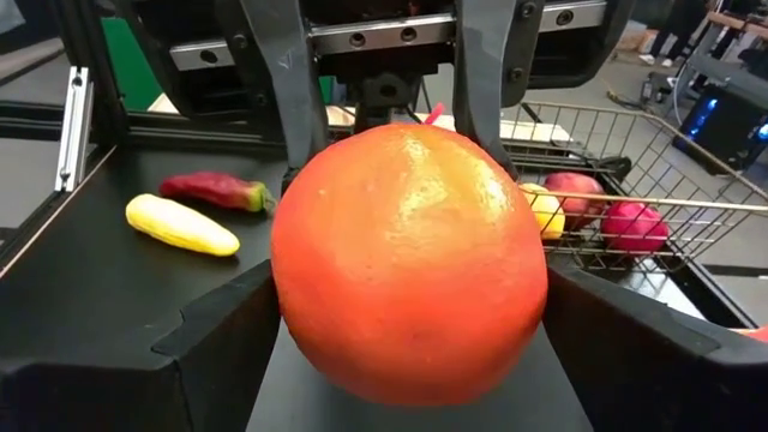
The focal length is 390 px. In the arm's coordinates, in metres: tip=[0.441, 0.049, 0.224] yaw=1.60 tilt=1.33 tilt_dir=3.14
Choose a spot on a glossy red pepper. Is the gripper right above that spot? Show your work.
Glossy red pepper: at (217, 187)
Spot straight below the gripper: (419, 279)
Error right in the image ~ -0.176 m
Error up in the image ~ 0.301 m
Image right, in the arm's axes = (cos(yaw), sin(yaw)) = (cos(1.60), sin(1.60)) = (-0.029, 1.000)
Image up, in the arm's axes = (-sin(yaw), cos(yaw)) = (-1.000, -0.029)
Move = error right * image right + error up * image up = -0.176 * (-0.029, 1.000) + 0.301 * (-1.000, -0.029) = (-0.296, -0.185) m
Goal = tip + move = (0.441, 0.049) + (-0.296, -0.185) = (0.145, -0.136) m
Distance to move = sqrt((-0.296)**2 + (-0.185)**2) = 0.349 m
Lined up (within 0.02 m)? 0.349 >= 0.02, so no
